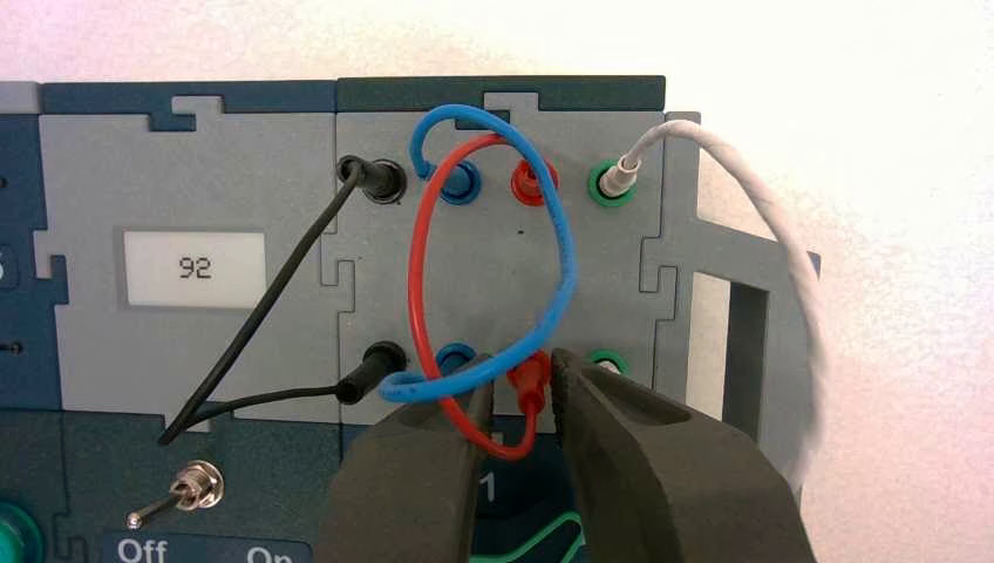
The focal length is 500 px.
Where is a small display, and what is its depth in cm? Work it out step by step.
Pixel: (188, 269)
Opposite edges: (193, 306), (195, 232)
Apparent size = √((195 - 193)² + (306 - 232)²) = 74 px
Actual size ≈ 2.4 cm
Distance = focal length × actual size / apparent size = 500 × 2.4 / 74 = 16.2 cm
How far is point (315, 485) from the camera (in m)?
0.166
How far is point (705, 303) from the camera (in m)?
0.189
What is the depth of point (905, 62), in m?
0.214
